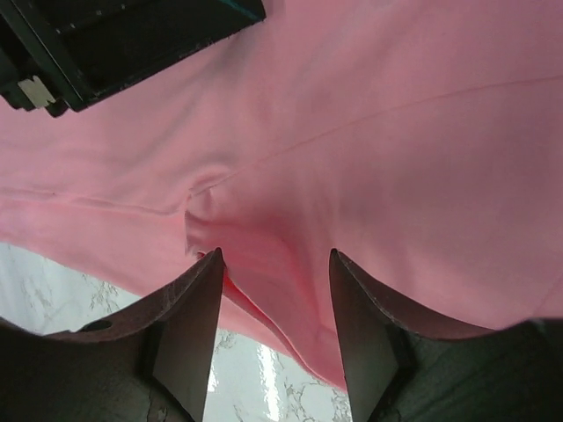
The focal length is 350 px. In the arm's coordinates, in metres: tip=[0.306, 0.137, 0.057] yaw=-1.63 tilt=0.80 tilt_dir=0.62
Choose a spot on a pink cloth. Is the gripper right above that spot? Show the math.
Pink cloth: pixel (383, 131)
Going straight down, the gripper lands at: (321, 230)
Gap right in the image ≈ 0.030 m
Gap up in the image ≈ 0.053 m
Image right, in the arm's axes = (cos(yaw), sin(yaw)) = (cos(-1.63), sin(-1.63)) = (-0.059, -0.998)
Image up, in the arm's axes = (-sin(yaw), cos(yaw)) = (0.998, -0.059)
Move = gap right × image right + gap up × image up = 0.030 × (-0.059, -0.998) + 0.053 × (0.998, -0.059) = (0.051, -0.033) m
Target = tip + move = (0.306, 0.137) + (0.051, -0.033) = (0.357, 0.104) m
Distance to move = √(0.051² + (-0.033)²) = 0.061 m
Lined up (within 0.02 m)? 0.061 ≥ 0.02, so no
